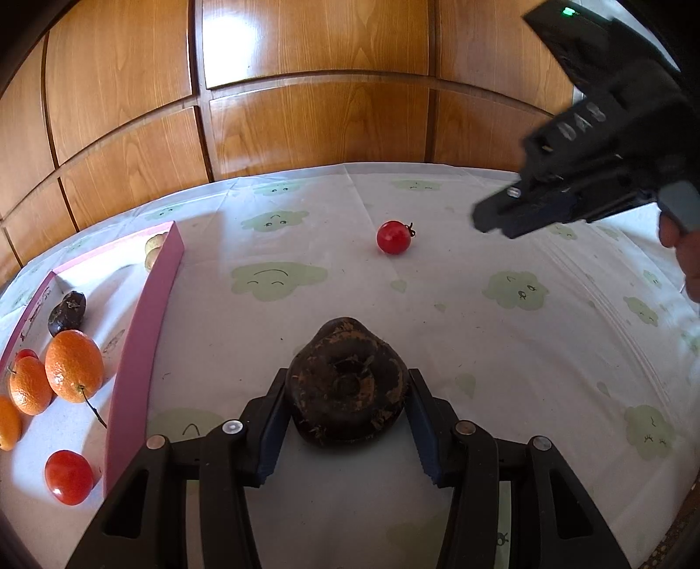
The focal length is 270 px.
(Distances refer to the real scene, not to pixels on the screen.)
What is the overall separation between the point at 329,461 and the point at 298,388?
0.034 m

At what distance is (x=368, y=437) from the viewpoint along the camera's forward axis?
91mm

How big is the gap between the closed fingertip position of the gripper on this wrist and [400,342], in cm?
3.3

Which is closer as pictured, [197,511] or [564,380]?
[197,511]

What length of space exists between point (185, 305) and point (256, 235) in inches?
3.76

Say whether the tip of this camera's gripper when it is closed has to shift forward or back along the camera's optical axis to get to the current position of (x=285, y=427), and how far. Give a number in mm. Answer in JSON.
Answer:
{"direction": "back", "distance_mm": 36}

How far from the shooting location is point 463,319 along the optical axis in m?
0.151

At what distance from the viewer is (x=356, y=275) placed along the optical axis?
18.2 cm

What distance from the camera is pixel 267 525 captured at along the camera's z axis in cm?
7.2

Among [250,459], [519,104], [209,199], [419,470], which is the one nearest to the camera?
[250,459]

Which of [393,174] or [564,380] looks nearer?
[564,380]

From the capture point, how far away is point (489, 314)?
0.154m

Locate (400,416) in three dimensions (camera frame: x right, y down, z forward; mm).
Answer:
(23, 49, 108)

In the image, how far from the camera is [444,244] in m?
0.214

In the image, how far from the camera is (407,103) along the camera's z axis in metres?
0.347

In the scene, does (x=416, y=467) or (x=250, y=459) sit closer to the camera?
(x=250, y=459)

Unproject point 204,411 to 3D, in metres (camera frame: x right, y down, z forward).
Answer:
(-0.068, 0.051, 0.107)

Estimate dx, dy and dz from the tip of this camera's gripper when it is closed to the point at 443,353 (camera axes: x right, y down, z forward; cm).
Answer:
(5.0, -0.9, 0.3)

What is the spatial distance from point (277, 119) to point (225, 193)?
0.153 meters

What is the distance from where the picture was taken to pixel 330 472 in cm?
9.0

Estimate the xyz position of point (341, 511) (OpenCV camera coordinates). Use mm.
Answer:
(-3, 77, 78)

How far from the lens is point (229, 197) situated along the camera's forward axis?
0.995 feet

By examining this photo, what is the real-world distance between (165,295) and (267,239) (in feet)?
0.326

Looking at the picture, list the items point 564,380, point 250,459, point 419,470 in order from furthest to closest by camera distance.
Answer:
point 564,380 → point 419,470 → point 250,459

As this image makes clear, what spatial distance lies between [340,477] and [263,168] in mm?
446

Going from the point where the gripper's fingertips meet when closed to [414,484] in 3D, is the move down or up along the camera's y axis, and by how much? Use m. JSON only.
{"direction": "down", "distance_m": 0.035}

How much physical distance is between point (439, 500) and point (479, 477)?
0.041 meters
